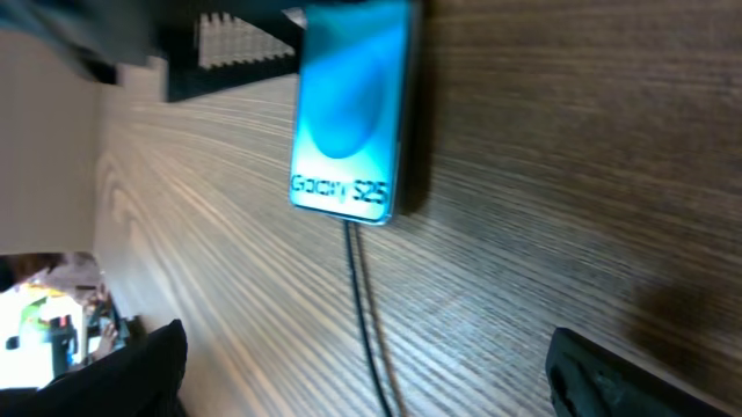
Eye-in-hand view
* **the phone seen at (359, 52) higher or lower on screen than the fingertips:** higher
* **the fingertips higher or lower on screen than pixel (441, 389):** higher
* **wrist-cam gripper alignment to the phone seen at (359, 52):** 0 centimeters left, then 7 centimeters up
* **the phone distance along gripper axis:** 9 centimeters
